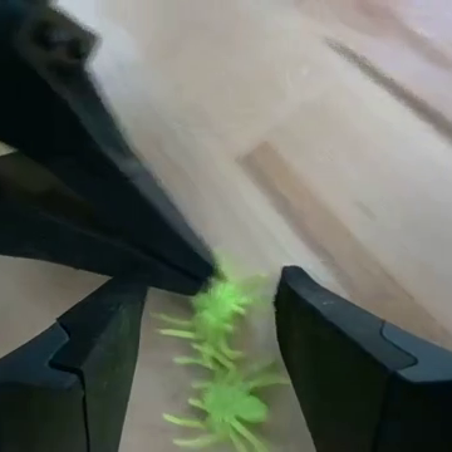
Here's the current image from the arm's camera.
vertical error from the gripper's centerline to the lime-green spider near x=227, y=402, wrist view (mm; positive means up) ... -23
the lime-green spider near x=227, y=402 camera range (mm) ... 103
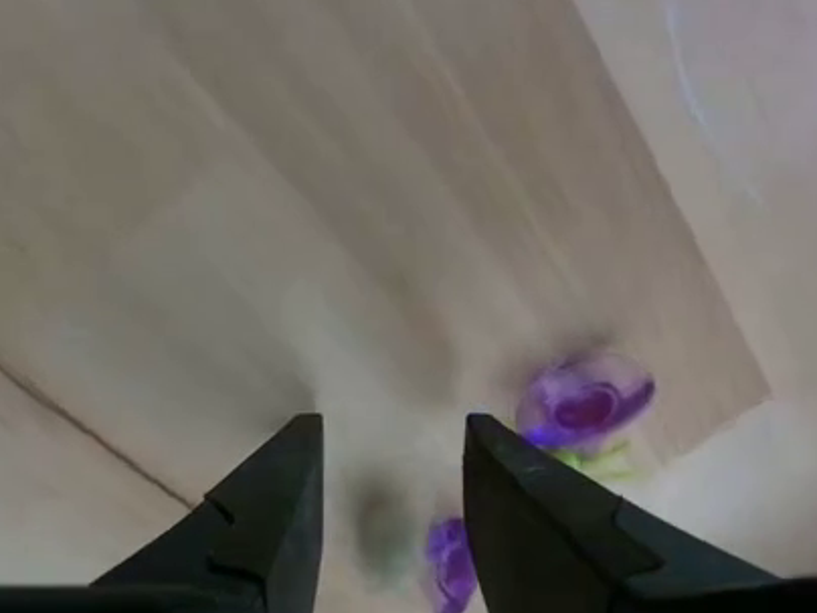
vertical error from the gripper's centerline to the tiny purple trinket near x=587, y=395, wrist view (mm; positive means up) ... 7
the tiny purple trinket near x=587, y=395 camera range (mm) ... 115
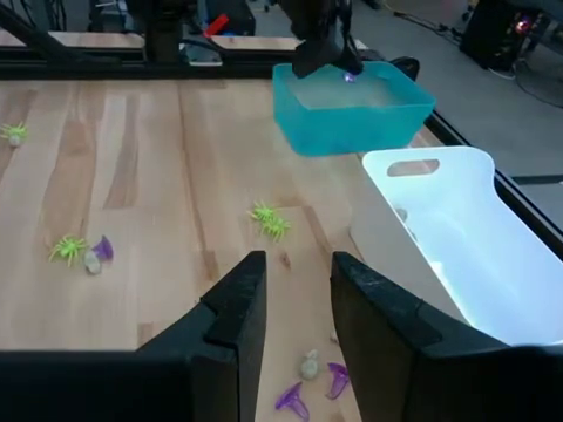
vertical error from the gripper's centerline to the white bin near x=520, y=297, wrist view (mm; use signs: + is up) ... -130
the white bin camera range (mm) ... 327
